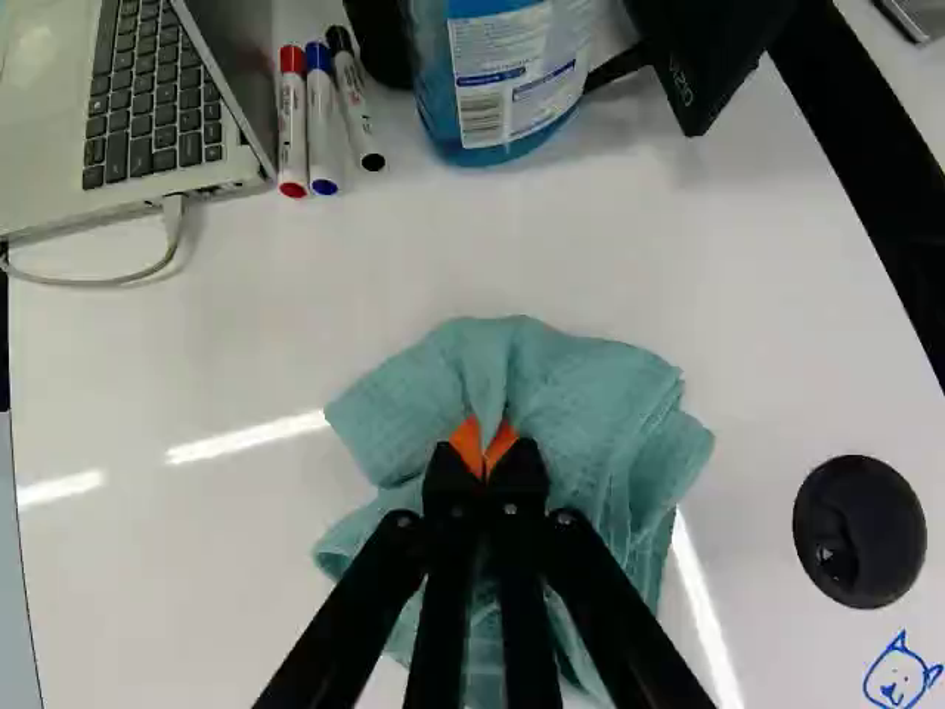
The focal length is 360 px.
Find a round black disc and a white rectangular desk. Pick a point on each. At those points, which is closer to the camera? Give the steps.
Round black disc: pixel (860, 554), depth: about 20.5 cm
White rectangular desk: pixel (207, 355), depth: about 22.8 cm
Depths: 20.5 < 22.8
Closer: round black disc
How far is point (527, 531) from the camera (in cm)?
12.0
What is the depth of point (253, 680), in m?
0.19
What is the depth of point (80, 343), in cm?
23.0
